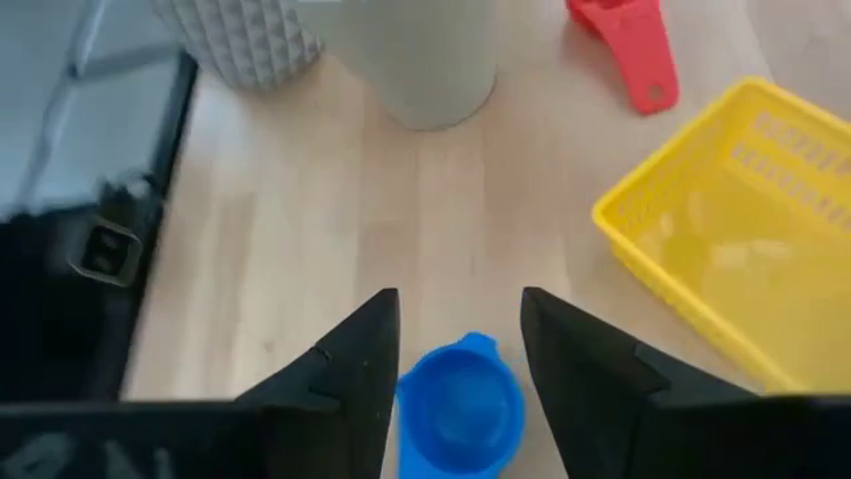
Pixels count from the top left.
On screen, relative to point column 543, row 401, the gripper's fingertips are higher.
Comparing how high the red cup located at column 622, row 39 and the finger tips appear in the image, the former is higher.
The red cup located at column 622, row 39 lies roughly 10.5 inches from the fingertips.
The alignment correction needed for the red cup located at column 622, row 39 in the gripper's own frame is 4.8 inches to the right and 3.1 inches up.
